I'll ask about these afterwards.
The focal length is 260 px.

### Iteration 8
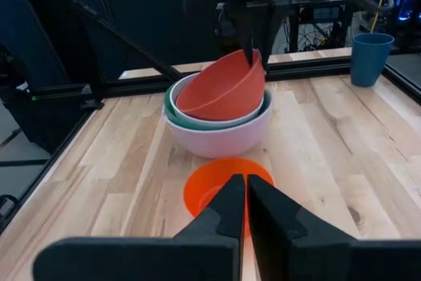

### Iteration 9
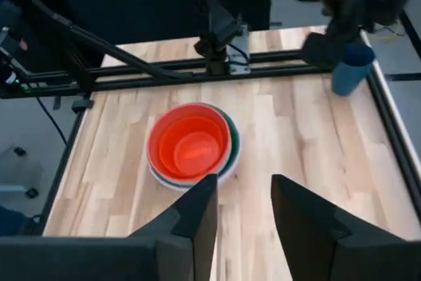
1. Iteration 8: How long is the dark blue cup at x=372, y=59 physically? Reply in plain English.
close to 4.7 inches
